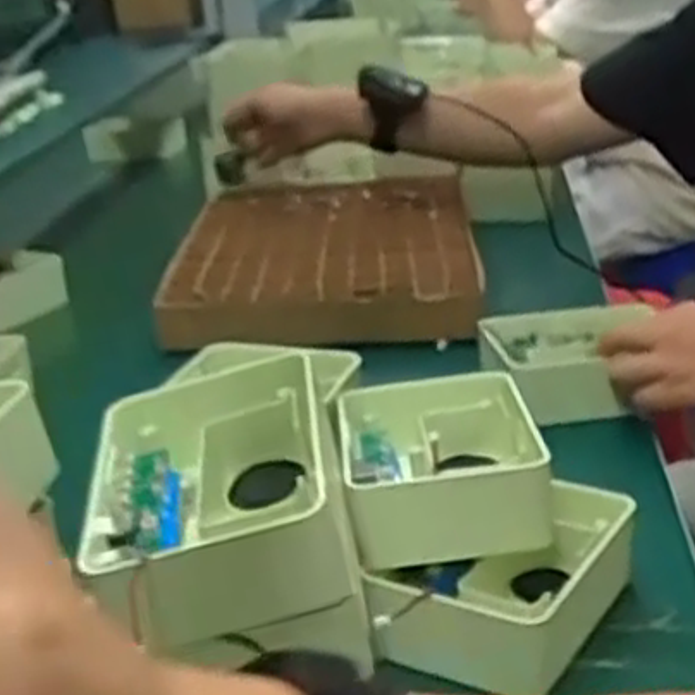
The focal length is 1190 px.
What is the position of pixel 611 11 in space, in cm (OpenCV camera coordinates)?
(47.0, -59.7, 215.1)

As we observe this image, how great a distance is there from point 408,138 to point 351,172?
0.955 ft

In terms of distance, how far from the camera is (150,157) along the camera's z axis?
1983 millimetres

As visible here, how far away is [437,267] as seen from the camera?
107.8 centimetres

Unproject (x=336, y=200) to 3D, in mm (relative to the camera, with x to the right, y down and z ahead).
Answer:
(-12, -162, 1325)

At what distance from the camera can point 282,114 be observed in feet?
4.08

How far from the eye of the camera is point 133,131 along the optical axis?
1923mm

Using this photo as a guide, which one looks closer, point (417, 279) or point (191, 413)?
point (191, 413)

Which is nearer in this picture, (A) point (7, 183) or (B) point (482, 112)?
(B) point (482, 112)

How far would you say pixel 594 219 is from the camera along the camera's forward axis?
2255mm

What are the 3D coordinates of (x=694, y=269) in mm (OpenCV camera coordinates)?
(665, -149, 2289)

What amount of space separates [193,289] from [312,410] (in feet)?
1.66

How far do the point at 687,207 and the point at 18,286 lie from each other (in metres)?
1.37

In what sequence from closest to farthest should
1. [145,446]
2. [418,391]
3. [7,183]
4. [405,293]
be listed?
[145,446]
[418,391]
[405,293]
[7,183]

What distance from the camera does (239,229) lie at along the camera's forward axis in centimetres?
123.9

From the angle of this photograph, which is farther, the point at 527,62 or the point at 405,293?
the point at 527,62

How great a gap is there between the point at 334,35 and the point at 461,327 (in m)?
0.61

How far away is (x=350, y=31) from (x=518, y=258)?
412 mm

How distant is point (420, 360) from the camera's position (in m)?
0.99

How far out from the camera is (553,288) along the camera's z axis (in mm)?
1316

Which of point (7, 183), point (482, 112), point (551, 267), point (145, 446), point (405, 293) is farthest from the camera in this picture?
point (7, 183)

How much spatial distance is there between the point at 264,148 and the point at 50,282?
0.876 ft

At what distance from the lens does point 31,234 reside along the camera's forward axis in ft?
5.71
